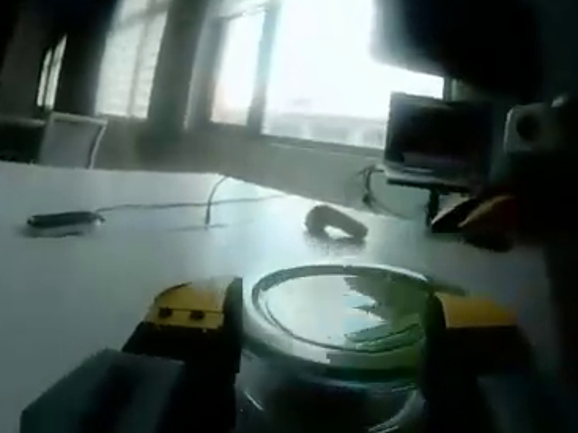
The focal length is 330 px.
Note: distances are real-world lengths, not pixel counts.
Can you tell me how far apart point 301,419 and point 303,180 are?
150.7cm

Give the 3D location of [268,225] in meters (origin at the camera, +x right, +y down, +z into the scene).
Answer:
(-0.041, 0.020, 0.678)

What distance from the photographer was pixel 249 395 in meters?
0.208

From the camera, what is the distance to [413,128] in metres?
0.973

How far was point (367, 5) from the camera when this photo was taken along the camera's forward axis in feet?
4.611

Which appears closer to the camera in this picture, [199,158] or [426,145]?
[426,145]

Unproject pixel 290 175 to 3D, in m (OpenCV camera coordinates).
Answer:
(0.008, -0.210, 1.707)

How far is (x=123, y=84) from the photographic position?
3017 millimetres

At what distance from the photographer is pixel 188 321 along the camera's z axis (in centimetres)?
8.6

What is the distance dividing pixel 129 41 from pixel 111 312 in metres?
3.677

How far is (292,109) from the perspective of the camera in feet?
5.732

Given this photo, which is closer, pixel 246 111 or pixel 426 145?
pixel 426 145

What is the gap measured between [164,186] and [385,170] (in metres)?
0.628

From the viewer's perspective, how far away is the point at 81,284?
30.0 cm

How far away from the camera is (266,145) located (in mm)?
1804

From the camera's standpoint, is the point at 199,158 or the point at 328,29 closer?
the point at 328,29

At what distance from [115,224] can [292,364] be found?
46.4cm

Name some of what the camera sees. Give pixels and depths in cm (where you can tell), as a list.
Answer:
- green-tinted lid [334, 314]
- cable [153, 207]
- container [487, 211]
- white table [3, 299]
- monitor [444, 18]: 79.4 cm
